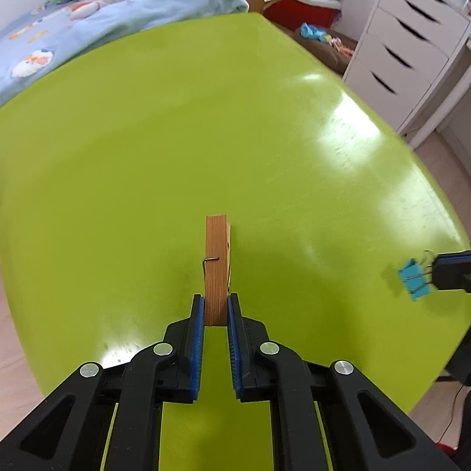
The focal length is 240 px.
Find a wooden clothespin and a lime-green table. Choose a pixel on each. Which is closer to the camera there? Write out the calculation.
Wooden clothespin: at (217, 261), depth ≈ 12.5 cm
Lime-green table: at (135, 156), depth ≈ 17.6 cm
Comparison: 12.5 < 17.6
Closer: wooden clothespin
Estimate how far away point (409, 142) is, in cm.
69.9
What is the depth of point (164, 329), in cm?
13.8
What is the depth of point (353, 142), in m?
0.19
